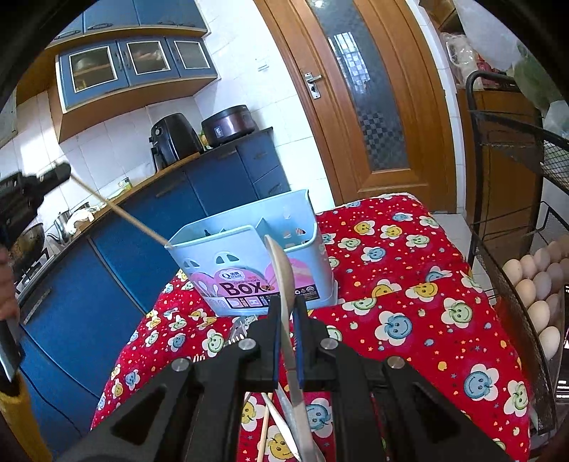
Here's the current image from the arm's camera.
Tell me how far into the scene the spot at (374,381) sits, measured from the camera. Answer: About 0.057 meters.
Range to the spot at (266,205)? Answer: About 0.258 meters.
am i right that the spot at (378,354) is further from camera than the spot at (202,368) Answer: Yes.
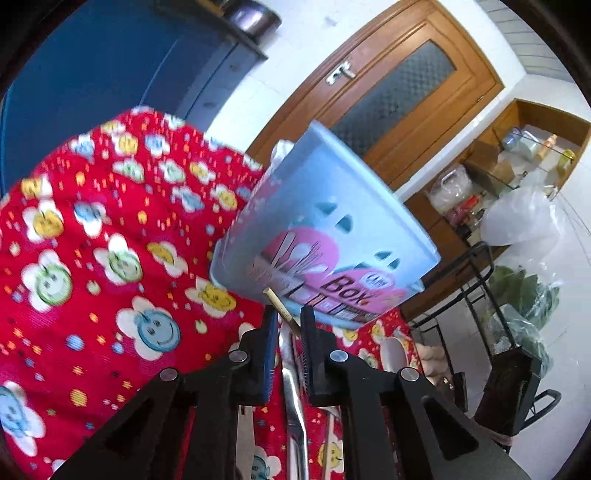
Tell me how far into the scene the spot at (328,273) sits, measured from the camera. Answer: About 0.168 meters.
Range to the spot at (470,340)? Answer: About 0.503 meters.
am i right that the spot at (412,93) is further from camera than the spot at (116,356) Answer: Yes.
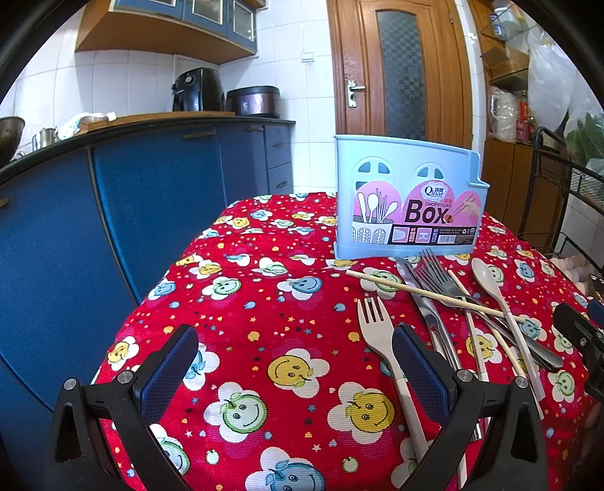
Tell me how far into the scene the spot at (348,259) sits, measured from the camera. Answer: About 0.261 meters.
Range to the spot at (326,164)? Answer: About 1.388 meters.
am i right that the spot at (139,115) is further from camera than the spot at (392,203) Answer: Yes.
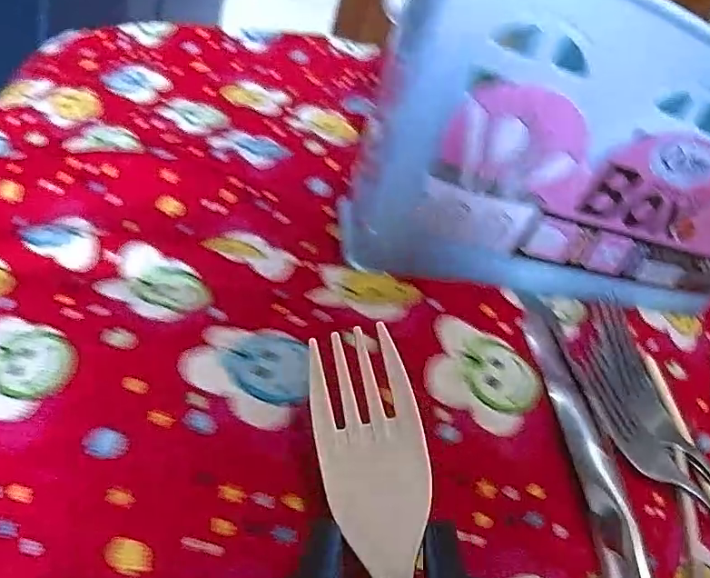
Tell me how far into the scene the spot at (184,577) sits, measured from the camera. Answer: About 0.118 meters.
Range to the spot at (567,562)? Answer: About 0.143 meters.
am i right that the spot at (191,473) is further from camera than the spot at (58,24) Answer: No.
